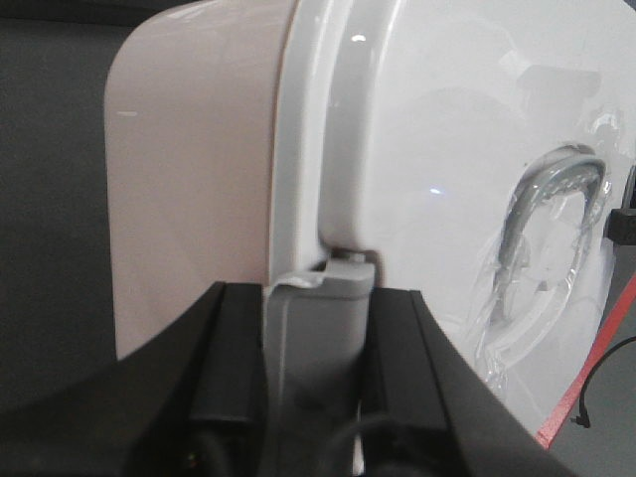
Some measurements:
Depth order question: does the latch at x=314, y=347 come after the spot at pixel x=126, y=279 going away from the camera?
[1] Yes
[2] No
[2]
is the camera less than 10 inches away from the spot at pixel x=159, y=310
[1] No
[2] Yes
[2]
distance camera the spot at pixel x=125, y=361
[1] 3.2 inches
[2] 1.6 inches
[1]
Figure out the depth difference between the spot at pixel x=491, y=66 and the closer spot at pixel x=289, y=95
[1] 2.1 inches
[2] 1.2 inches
[2]
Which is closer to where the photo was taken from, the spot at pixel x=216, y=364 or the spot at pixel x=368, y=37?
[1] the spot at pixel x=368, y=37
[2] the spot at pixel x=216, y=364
[2]
